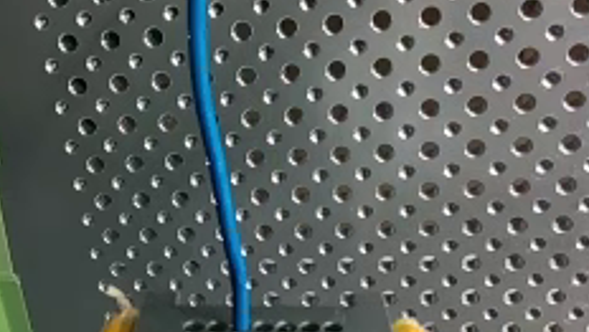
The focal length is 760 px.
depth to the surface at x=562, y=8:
0.326 meters
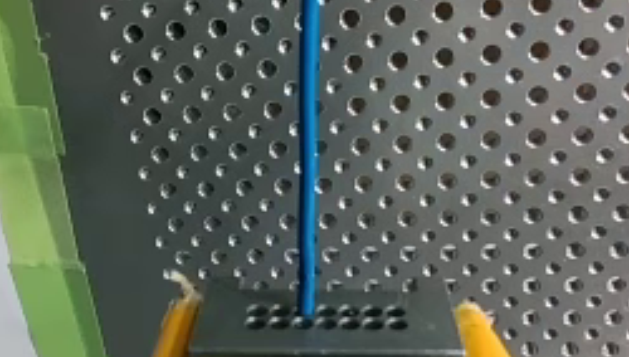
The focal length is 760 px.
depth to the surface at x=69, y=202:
0.400 meters
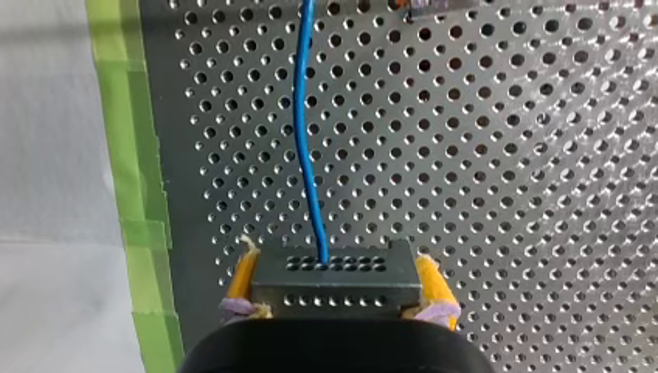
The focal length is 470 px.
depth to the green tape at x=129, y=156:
0.374 meters
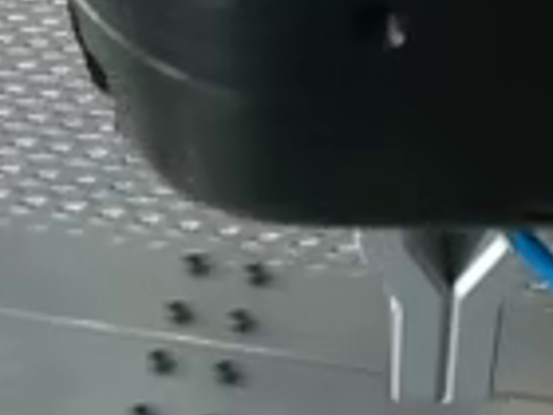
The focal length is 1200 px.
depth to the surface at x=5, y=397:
0.529 meters
